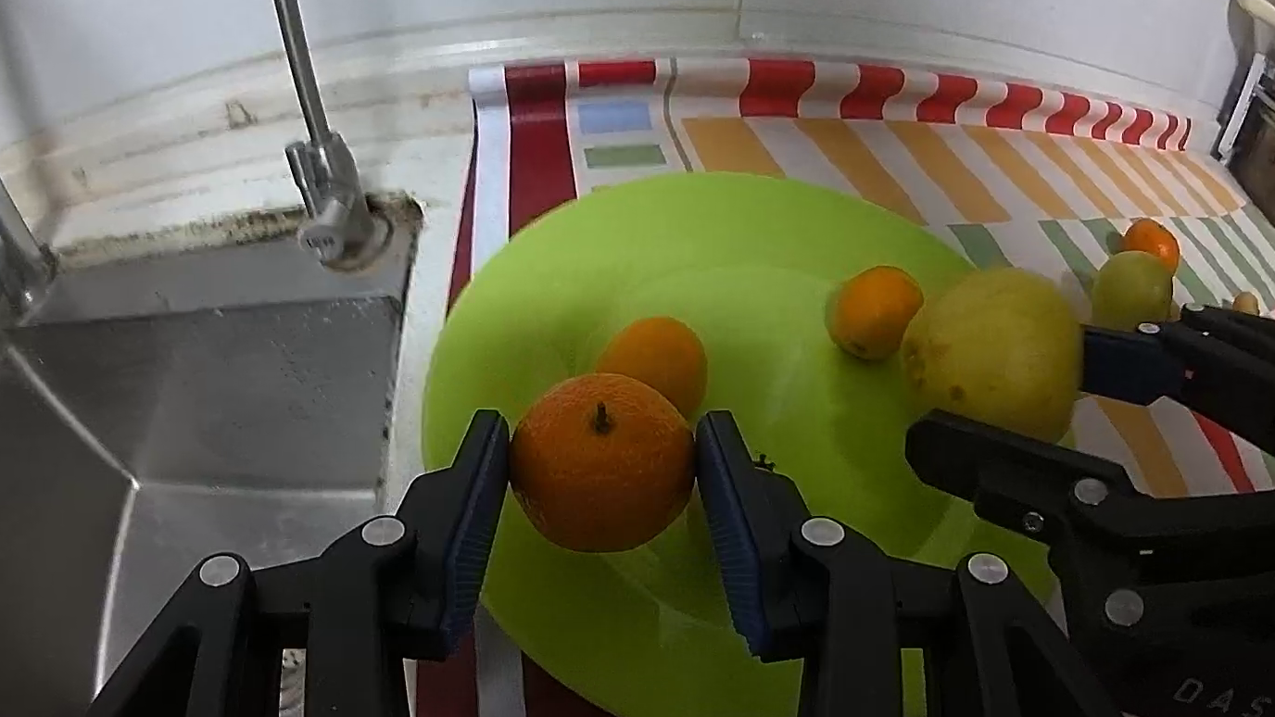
<question>If the picture were mirrored vertically, on which side of the tall faucet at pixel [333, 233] would the orange at pixel [600, 451] show up, right or left?</question>
<answer>right</answer>
<question>If this photo were mirrored left-to-right, would the orange at pixel [600, 451] then appear to the right of the tall faucet?</question>
<answer>no</answer>
<question>Judging sizes from this photo as if everything were the same distance away, would you overestimate or underestimate the size of the tall faucet relative to the orange at pixel [600, 451]?</question>
<answer>underestimate</answer>
<question>Would `dist(the tall faucet) > dist(the orange at pixel [600, 451])` evaluate to true, with dist measured from the camera?</question>
<answer>yes</answer>
